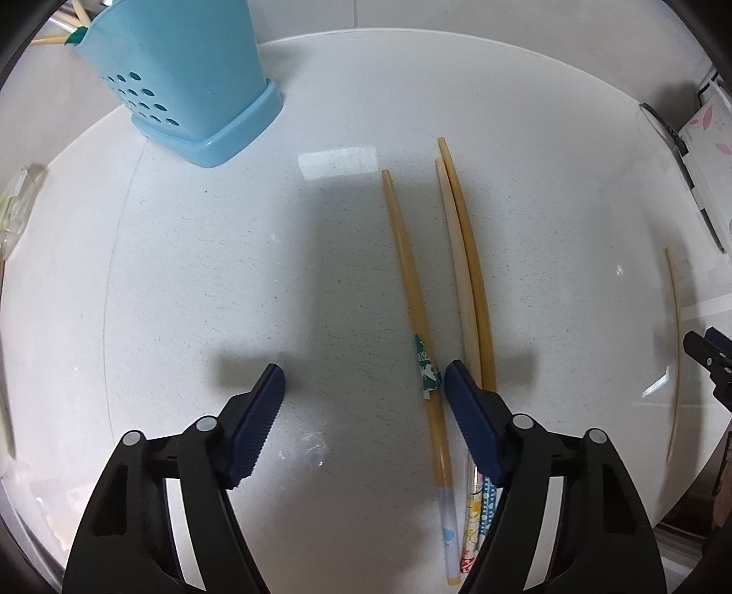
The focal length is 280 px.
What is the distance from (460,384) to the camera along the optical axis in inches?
3.94

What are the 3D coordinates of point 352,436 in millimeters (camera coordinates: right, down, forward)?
(-5, 63, 119)

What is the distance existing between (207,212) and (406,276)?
122 millimetres

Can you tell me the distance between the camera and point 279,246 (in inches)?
5.47

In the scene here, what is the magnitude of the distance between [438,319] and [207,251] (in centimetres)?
12.9

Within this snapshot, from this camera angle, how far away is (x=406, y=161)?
14.9cm

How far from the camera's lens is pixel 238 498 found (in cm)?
11.1

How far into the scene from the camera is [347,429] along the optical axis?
0.393 ft

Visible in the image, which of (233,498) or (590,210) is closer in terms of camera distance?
(233,498)

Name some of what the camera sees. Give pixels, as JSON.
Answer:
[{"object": "green band", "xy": [427, 371]}, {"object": "blue utensil holder", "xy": [192, 78]}, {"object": "clear lidded box", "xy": [18, 201]}]

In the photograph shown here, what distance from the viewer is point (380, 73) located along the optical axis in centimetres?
17.0

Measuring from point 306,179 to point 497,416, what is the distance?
0.147m

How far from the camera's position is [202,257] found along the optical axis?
13.9 cm

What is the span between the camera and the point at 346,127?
0.511 ft

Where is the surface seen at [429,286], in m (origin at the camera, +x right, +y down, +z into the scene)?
(0.032, -0.007, 0.133)

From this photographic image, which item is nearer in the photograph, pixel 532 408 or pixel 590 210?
pixel 532 408

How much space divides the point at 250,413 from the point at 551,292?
156 mm

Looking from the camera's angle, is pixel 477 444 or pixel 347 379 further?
pixel 347 379
